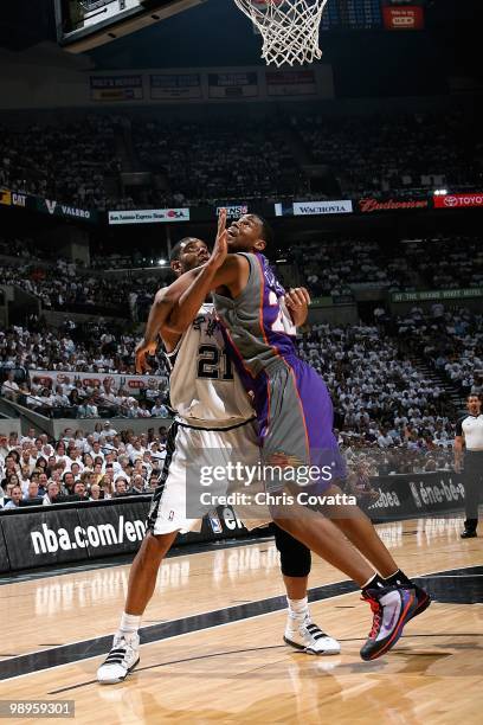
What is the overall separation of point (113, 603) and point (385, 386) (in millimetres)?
19403

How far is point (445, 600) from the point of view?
593 cm

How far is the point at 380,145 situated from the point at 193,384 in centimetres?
3398

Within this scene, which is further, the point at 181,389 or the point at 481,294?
the point at 481,294

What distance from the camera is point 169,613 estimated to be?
6379mm

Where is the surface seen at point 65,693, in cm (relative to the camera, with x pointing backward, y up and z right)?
(-389, -140, -74)

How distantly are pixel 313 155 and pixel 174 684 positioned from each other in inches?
1345

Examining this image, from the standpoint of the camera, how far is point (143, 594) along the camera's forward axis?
4.32 metres

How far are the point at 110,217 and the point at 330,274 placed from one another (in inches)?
324

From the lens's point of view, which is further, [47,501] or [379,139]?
[379,139]

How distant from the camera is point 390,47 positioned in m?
38.2

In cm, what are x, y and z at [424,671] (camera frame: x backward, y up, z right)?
(-389, -130, 77)

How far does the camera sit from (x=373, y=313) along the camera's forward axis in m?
32.8

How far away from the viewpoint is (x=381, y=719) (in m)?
3.14

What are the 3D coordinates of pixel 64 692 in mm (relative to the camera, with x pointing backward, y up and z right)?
(-3920, -1406, -755)

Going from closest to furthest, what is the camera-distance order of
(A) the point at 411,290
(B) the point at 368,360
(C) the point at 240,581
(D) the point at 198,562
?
1. (C) the point at 240,581
2. (D) the point at 198,562
3. (B) the point at 368,360
4. (A) the point at 411,290

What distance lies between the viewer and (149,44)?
122 ft

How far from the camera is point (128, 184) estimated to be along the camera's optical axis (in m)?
34.7

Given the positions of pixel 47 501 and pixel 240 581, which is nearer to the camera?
pixel 240 581

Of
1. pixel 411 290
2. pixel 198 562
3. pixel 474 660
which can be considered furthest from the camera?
pixel 411 290

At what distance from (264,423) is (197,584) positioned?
4.19 meters

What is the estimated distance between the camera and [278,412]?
13.8 feet

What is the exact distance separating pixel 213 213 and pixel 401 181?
7.87m
